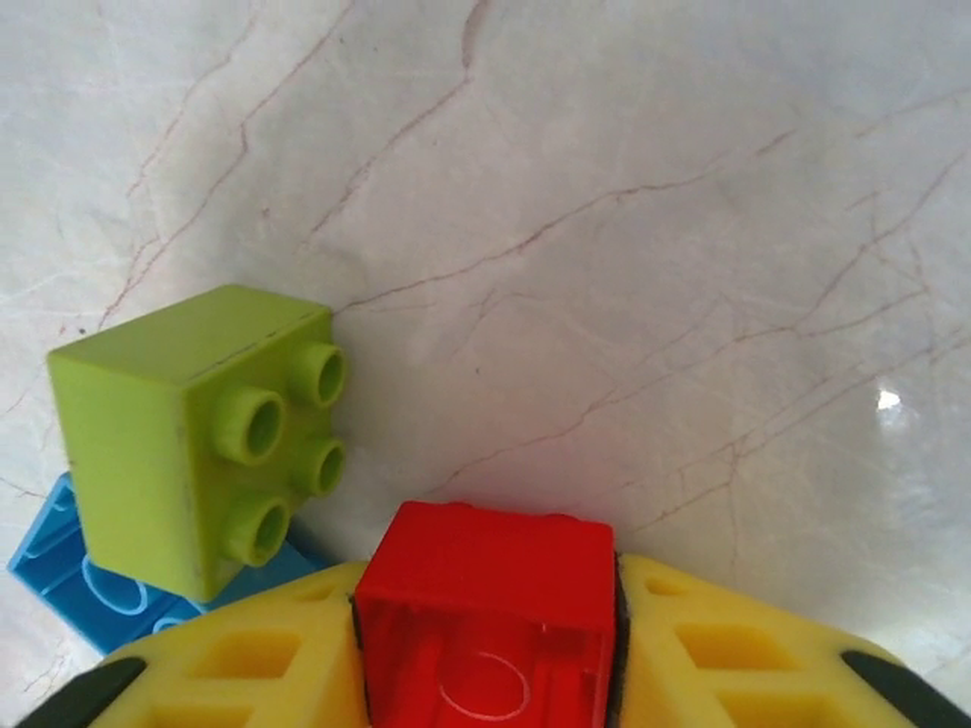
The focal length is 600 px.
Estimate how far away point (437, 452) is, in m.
0.094
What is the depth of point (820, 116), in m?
0.063
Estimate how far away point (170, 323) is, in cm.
7.8
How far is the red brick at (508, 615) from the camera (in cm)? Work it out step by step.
Actual size ≈ 3.2 cm
Edges: (355, 615), (615, 615)
Size in the image = 615 - 355 = 260 px
Distance = focal length × actual size / size in the image = 600 × 3.2 / 260 = 7.4 cm
